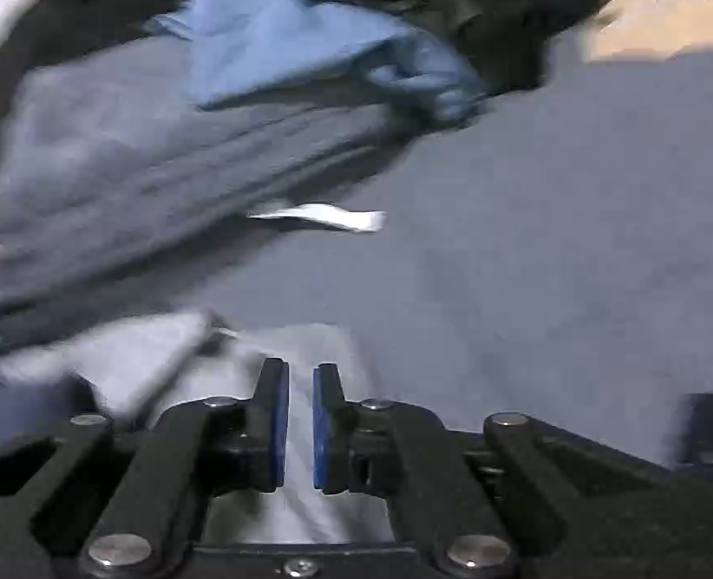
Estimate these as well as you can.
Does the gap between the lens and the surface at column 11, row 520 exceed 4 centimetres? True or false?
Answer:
True
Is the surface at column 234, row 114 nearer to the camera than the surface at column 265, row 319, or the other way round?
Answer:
The surface at column 265, row 319
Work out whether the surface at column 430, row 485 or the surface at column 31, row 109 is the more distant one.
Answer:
The surface at column 31, row 109
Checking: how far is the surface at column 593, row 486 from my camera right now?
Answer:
8 centimetres
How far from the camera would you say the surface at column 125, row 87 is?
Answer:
49 centimetres
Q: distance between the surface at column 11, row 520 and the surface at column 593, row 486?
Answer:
8 centimetres
